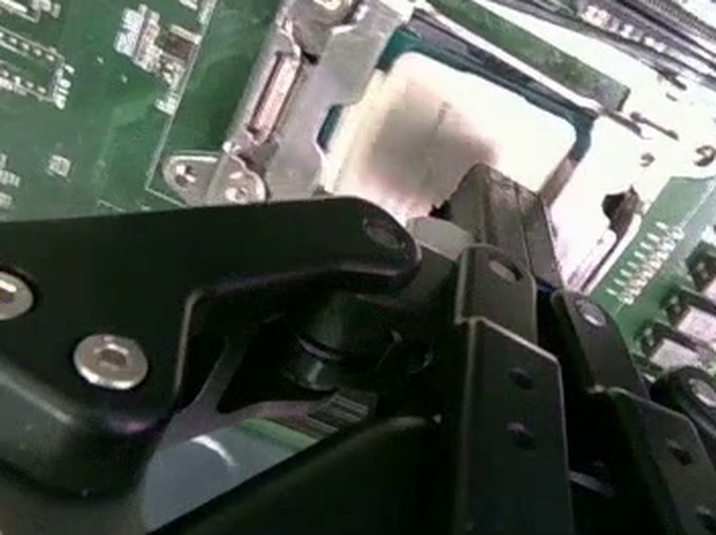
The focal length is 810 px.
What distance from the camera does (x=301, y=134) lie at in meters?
0.164

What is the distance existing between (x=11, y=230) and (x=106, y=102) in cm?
9.7

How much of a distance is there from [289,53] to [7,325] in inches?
3.85

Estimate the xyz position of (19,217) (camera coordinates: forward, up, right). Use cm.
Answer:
(19.1, 1.1, -7.7)

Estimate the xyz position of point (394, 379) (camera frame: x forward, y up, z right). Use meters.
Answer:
(0.112, -0.016, 0.005)

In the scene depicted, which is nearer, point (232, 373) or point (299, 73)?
point (232, 373)

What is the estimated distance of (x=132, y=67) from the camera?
168 millimetres

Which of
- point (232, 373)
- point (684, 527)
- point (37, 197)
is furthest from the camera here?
point (37, 197)

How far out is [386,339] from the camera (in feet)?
0.364

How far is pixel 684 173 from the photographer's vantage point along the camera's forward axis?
163 millimetres

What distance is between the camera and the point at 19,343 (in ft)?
0.234

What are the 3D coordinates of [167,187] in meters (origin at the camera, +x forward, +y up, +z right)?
(0.182, 0.018, -0.042)

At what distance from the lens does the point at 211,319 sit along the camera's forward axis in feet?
0.304

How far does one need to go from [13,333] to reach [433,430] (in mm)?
43

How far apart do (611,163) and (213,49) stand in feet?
0.274

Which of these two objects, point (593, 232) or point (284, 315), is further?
point (593, 232)

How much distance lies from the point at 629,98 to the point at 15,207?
0.451 feet

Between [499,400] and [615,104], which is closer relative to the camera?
[499,400]

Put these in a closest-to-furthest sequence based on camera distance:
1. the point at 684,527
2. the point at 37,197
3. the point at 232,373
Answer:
1. the point at 684,527
2. the point at 232,373
3. the point at 37,197

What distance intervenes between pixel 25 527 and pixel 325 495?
0.025m

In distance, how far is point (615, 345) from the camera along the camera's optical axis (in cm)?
11.7

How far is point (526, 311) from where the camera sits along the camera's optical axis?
0.113 meters

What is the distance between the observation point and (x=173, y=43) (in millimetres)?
164
